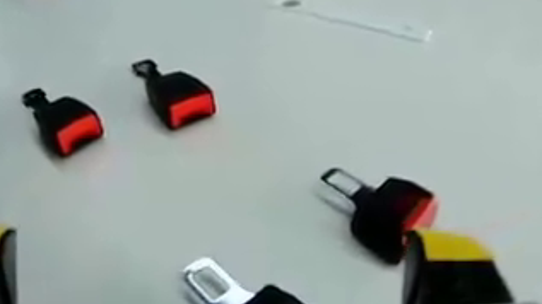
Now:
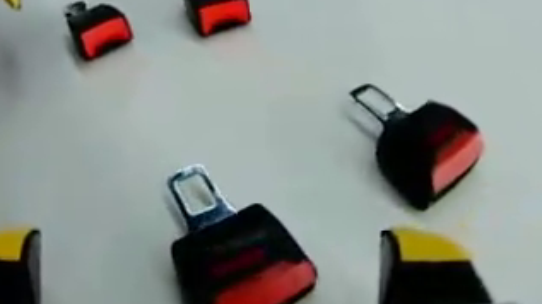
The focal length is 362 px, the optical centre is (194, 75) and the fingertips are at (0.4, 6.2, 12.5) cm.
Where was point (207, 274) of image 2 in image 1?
out of view
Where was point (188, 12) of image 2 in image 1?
[153, 104]
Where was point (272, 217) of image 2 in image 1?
[285, 293]
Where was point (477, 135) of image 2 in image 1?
[433, 199]
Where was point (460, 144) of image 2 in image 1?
[421, 209]
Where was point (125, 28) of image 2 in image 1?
[97, 124]
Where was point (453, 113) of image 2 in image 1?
[412, 185]
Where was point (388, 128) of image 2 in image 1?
[360, 204]
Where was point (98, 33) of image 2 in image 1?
[72, 131]
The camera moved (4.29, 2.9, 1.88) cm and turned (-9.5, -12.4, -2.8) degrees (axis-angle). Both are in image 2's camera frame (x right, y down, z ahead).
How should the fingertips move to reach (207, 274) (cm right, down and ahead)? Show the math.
Match in image 1: out of view, so can't triangulate
Estimated depth ≈ 11.6 cm
Right of the camera ≈ 0.5 cm
Down from the camera ≈ 7.2 cm
Offset = (right, down, depth) − fingertips = (0.5, 7.2, 11.6) − (0.4, 6.2, 12.5) = (0.1, 1.0, -0.9) cm
Between the fingers? yes
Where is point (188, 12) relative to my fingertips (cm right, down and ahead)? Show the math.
Match in image 1: (153, 104)
Lens distortion: small
With the camera's turn undone = (153, 104) rotated by (9.5, 12.4, 2.8) degrees = (232, 44)
Shift in x = 232 − 188 = 44 px
Pixels from centre = 232 − 194 = 38 px
Depth = (focal length × move right − pixels from centre × move ahead) / shift = (362 × 4.29 − 38 × 1.88) / 44 = (1552.98 − 71.44) / 44 = 1481.54 / 44 = 33.7 cm
Right of the camera = (x − centre x) × depth / focal length = (188 − 194) × 33.7 / 362 = -0.6 cm
Down from the camera = (y − centre y) × depth / focal length = (12 − 75) × 33.7 / 362 = -5.9 cm
Offset = (right, down, depth) − fingertips = (-0.6, -5.9, 33.7) − (0.4, 6.2, 12.5) = (-1.0, -12.1, 21.2) cm
Between the fingers? no
